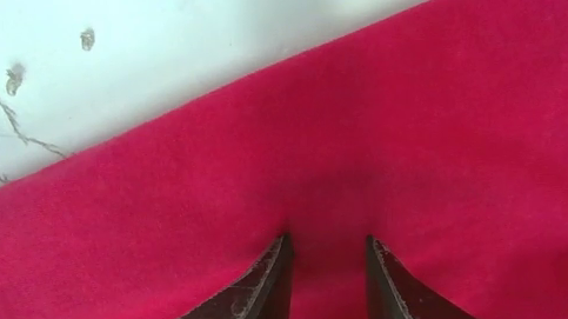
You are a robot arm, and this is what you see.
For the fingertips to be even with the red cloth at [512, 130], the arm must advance 2.1cm.
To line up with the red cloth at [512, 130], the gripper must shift right.
